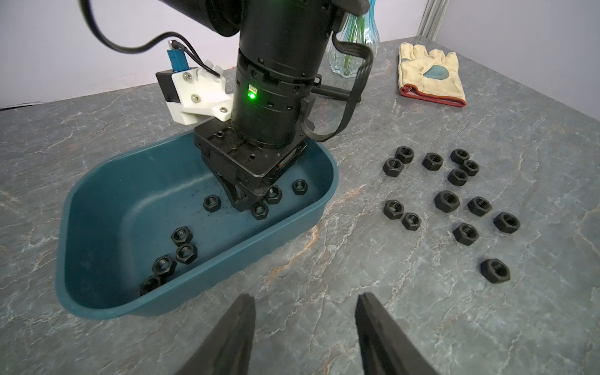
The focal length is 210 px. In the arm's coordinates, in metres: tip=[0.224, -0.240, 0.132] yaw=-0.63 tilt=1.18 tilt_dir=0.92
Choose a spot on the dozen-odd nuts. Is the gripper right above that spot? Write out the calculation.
Dozen-odd nuts: at (447, 201)
Going straight down, the gripper lands at: (297, 341)
Offset right in the picture ≈ 0.197 m
Offset up in the picture ≈ 0.142 m
Picture right, in the arm's axes = (cos(yaw), sin(yaw)) = (cos(-0.63), sin(-0.63)) = (0.808, -0.589)
Picture up, in the arm's axes = (-sin(yaw), cos(yaw)) = (0.589, 0.808)
Move = offset right × picture right + offset up × picture up = 0.197 × (0.808, -0.589) + 0.142 × (0.589, 0.808) = (0.243, -0.001) m
New position = tip + move = (0.224, -0.240) + (0.243, -0.001) = (0.467, -0.241) m
Distance to move = √(0.243² + (-0.001)²) = 0.243 m
Lined up (within 0.02 m)? 0.243 ≥ 0.02, so no
